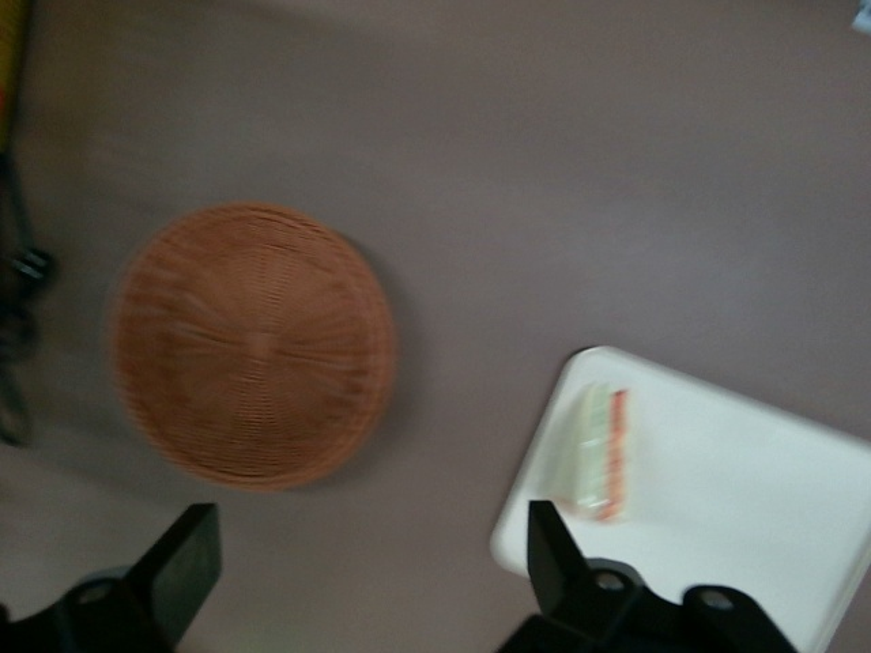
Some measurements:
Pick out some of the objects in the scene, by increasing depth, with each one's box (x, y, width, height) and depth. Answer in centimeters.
- white tray: [491, 347, 380, 306], 57.0 cm
- round brown wicker basket: [112, 204, 284, 286], 57.6 cm
- black cable: [0, 365, 31, 81], 61.1 cm

